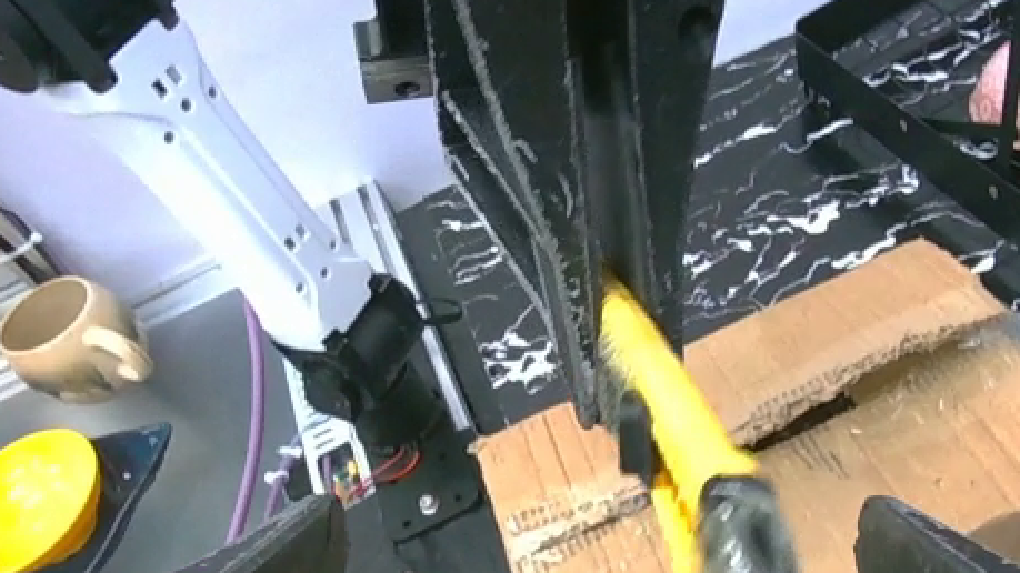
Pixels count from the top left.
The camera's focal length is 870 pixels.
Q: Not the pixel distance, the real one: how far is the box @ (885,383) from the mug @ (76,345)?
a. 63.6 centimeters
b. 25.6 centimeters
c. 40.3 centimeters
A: a
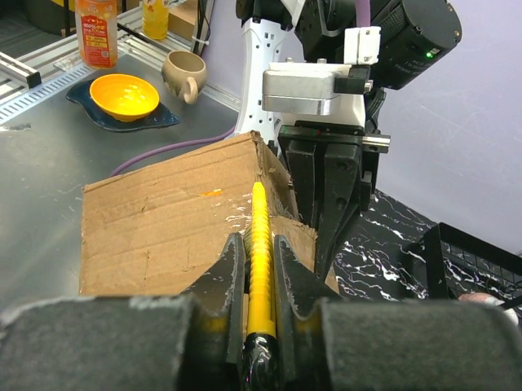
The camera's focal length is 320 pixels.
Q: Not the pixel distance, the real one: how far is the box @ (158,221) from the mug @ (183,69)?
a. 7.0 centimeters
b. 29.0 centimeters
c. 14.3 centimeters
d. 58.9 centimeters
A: d
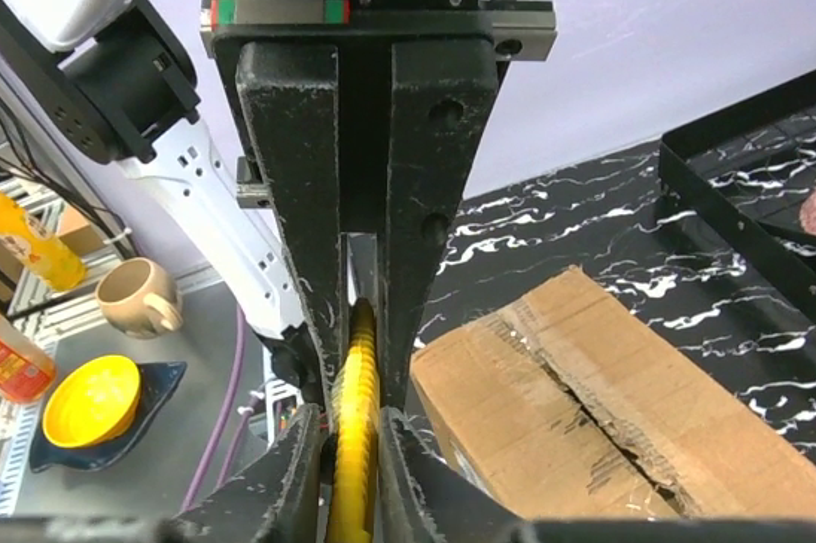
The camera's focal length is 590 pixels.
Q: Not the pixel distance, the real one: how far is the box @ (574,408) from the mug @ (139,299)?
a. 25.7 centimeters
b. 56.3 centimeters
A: b
